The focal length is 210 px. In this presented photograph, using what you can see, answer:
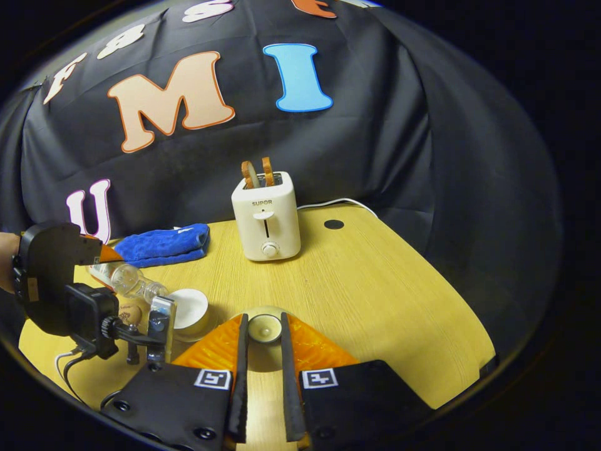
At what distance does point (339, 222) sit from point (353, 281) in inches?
10.15

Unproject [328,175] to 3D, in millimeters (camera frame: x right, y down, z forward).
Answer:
(91, -172, 601)

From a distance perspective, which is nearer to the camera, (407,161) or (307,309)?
(307,309)

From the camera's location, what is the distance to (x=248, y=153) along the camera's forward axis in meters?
0.56

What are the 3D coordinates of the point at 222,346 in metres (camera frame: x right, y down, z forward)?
(-0.041, 0.078, 0.088)

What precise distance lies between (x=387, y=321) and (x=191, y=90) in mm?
769

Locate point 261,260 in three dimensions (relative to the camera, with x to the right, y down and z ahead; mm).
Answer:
(-81, 85, 412)

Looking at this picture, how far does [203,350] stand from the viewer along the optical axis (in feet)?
0.26

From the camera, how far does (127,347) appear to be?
18.3cm

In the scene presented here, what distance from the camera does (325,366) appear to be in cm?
7.7

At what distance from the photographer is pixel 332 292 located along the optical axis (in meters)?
0.33

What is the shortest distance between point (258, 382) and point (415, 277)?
12.78 inches

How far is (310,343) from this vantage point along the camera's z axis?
100 millimetres

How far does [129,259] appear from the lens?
0.41 meters

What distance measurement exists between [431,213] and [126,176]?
110.9 centimetres

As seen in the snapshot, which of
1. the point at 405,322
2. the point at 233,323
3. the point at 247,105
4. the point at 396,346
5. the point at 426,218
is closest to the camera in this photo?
the point at 233,323

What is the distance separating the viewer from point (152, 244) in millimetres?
478

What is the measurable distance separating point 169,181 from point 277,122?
41.0 centimetres

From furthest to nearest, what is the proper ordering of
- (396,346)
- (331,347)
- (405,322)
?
1. (405,322)
2. (396,346)
3. (331,347)

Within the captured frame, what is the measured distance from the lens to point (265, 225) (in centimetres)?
37.4

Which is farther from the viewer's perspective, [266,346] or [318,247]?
[318,247]

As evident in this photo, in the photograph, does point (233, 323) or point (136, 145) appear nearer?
point (233, 323)

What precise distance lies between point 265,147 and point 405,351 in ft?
2.07
